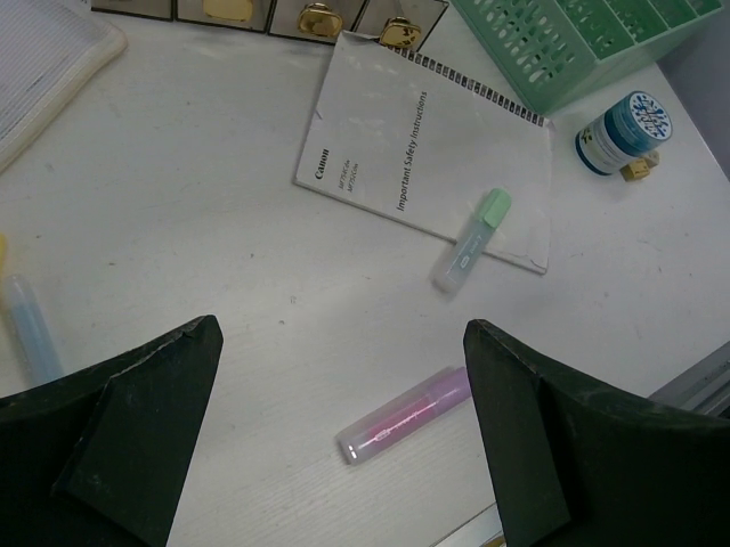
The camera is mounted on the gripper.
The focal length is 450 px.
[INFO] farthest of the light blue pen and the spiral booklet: The spiral booklet
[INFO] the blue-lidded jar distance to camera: 0.469 m
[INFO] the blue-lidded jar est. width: 0.060 m
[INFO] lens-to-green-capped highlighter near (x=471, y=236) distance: 0.398 m
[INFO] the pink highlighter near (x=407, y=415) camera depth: 0.328 m
